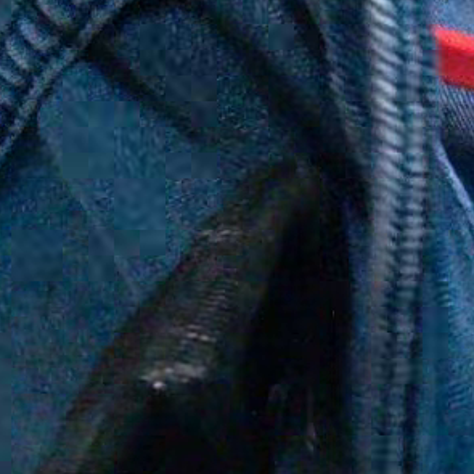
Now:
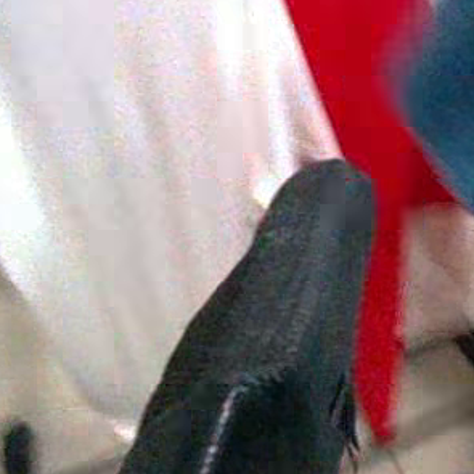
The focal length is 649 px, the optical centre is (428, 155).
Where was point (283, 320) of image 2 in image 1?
on the gripper
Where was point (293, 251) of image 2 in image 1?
on the gripper
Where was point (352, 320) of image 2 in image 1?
on the gripper
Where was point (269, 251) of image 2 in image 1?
on the gripper
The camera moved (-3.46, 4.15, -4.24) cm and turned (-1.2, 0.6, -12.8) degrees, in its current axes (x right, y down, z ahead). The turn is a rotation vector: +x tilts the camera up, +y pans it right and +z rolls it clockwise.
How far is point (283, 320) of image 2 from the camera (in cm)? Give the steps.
In image 1: it moves with the camera, so can't triangulate
Depth ~ 6.4 cm
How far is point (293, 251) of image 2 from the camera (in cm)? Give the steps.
In image 1: it moves with the camera, so can't triangulate
Depth ~ 7.2 cm
